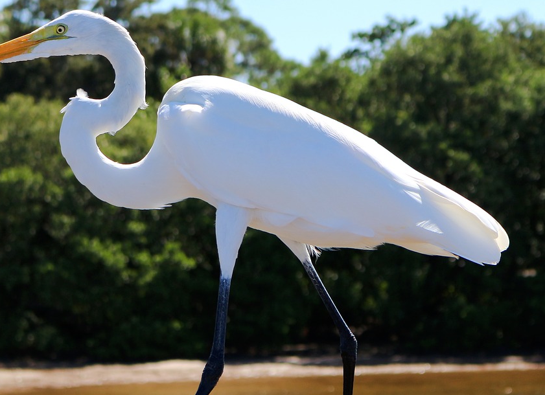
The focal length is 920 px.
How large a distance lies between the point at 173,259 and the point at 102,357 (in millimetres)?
2312

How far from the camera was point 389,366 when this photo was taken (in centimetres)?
1736

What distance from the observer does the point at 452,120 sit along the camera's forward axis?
18.9m

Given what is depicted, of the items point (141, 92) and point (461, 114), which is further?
point (461, 114)

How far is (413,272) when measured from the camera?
18006mm

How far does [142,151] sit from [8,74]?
12.4 m

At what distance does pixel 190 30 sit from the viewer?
26.0 meters

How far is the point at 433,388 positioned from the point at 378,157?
12.5 metres

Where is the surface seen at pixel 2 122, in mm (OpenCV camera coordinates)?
(-5541, -1551, 18929)

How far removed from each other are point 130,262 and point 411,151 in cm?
591

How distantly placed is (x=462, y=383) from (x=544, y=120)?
226 inches

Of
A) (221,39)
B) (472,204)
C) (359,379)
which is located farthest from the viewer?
(221,39)

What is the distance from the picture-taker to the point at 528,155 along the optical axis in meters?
18.5

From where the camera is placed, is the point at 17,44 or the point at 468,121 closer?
the point at 17,44

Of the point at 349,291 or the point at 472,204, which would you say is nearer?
the point at 472,204

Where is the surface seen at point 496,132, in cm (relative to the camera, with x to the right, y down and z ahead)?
(444, -129, 1837)

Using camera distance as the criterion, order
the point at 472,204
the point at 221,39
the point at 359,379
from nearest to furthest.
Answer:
the point at 472,204
the point at 359,379
the point at 221,39

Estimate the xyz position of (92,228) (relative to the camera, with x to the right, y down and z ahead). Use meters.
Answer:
(-3.42, 0.59, 17.51)

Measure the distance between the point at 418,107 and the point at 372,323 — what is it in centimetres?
469

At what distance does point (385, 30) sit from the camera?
27.8m

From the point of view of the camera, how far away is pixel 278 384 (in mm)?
15725

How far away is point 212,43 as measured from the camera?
84.9 feet

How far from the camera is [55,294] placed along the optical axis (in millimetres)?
17261
